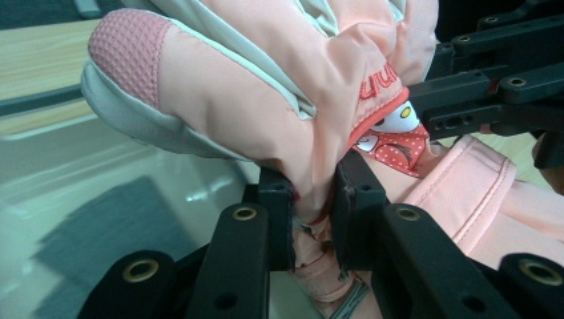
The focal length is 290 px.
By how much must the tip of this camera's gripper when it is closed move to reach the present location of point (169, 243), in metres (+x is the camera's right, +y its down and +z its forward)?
(-0.109, 0.067, 0.140)

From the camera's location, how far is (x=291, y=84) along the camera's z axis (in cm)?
8.3

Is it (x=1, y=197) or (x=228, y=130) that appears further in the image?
(x=1, y=197)

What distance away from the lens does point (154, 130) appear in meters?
0.086

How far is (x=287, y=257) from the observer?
0.082 m

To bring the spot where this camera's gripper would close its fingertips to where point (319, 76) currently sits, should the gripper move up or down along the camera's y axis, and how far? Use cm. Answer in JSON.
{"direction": "up", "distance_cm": 3.1}

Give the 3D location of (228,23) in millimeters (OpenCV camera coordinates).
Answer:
(-14, -35, 74)

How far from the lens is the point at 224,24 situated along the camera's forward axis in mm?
73

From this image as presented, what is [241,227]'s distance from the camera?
66mm

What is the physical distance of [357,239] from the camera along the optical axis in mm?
78

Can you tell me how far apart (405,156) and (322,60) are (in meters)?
0.049

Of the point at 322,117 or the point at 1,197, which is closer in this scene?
the point at 322,117

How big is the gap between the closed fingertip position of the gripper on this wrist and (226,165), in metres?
0.208

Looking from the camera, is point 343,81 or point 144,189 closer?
point 343,81

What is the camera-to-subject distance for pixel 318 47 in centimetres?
8.1

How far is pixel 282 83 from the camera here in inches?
3.26

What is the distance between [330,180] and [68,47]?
382 millimetres

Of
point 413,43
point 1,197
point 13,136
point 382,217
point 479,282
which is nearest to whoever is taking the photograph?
point 479,282

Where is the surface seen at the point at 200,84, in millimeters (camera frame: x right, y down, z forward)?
(-21, -20, 75)

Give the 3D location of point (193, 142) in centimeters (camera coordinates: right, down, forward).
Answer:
(-2.7, -0.5, 8.7)

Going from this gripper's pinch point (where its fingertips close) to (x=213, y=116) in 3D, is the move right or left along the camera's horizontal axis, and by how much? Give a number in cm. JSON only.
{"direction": "left", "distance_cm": 2.8}

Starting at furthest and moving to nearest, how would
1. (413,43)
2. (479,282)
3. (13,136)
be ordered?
(13,136), (413,43), (479,282)

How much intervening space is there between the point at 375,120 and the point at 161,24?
0.068 m

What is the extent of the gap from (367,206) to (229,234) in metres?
0.036

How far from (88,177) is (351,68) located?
0.270 meters

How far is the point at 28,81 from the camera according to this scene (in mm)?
298
